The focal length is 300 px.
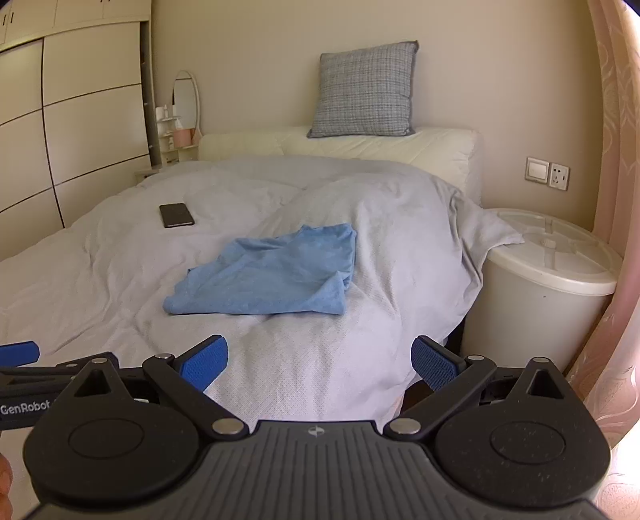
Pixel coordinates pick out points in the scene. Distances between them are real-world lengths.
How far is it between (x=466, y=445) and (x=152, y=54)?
2.559 m

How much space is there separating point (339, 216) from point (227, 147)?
3.193ft

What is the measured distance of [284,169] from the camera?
0.913 metres

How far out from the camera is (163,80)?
4.961ft

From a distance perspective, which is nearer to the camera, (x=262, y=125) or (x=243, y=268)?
(x=243, y=268)

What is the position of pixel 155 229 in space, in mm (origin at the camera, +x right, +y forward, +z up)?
(-406, 630, 111)

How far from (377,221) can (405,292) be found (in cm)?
15.5

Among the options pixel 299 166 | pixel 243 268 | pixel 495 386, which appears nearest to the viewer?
pixel 495 386

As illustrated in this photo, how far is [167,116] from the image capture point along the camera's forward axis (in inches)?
63.68

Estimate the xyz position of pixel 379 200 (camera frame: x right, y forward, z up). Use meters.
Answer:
(0.118, 0.611, 0.159)

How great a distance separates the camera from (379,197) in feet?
2.041

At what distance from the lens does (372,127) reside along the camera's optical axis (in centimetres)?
88.3

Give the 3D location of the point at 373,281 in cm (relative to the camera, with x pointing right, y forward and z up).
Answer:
(8.0, 48.1, -1.0)

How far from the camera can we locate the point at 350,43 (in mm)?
882

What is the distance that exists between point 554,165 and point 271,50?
124.3 centimetres

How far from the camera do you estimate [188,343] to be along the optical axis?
0.364m

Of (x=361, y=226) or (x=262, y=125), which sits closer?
(x=361, y=226)

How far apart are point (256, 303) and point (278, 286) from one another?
5.4 centimetres

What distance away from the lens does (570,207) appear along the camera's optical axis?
0.733 m

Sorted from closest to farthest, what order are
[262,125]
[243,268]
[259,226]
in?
1. [243,268]
2. [259,226]
3. [262,125]

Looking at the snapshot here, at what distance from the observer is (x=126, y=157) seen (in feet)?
5.669

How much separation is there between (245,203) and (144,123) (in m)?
1.770

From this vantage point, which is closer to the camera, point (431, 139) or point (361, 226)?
point (361, 226)
